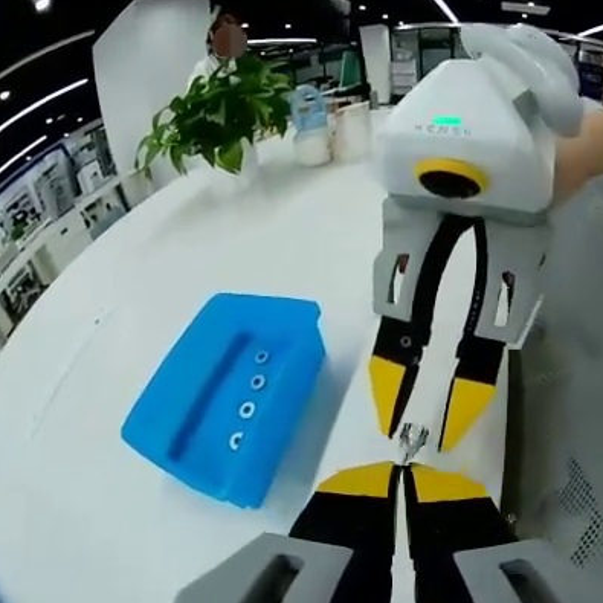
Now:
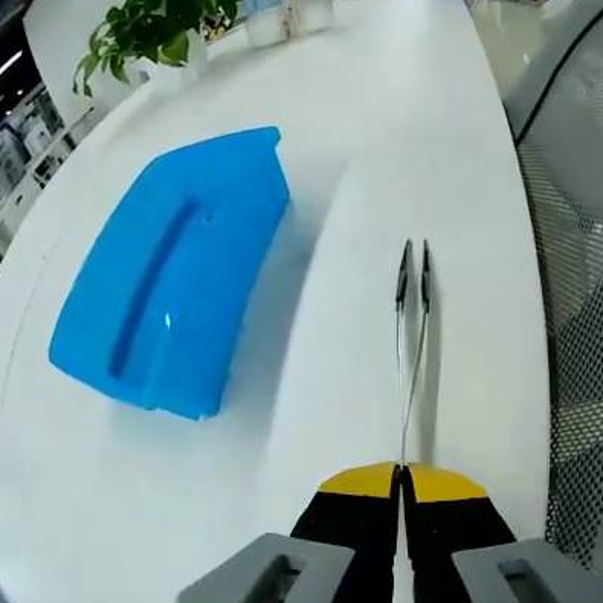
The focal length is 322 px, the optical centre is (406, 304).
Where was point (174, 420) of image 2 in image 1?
[223, 504]
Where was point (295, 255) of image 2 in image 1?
[327, 402]
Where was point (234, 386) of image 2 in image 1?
[276, 489]
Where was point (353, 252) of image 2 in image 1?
[370, 407]
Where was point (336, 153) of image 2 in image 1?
[364, 313]
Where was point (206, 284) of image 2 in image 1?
[265, 422]
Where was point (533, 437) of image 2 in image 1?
hidden
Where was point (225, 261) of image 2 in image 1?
[278, 406]
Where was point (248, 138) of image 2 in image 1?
[296, 307]
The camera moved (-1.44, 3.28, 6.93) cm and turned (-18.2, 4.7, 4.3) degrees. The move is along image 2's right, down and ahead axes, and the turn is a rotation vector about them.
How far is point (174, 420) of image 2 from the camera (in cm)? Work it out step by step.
In image 1: (223, 504)
Lens distortion: too large to triangulate
Depth ≈ 13.3 cm
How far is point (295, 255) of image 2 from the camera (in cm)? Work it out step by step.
In image 1: (327, 402)
Lens distortion: too large to triangulate
Depth ≈ 17.9 cm
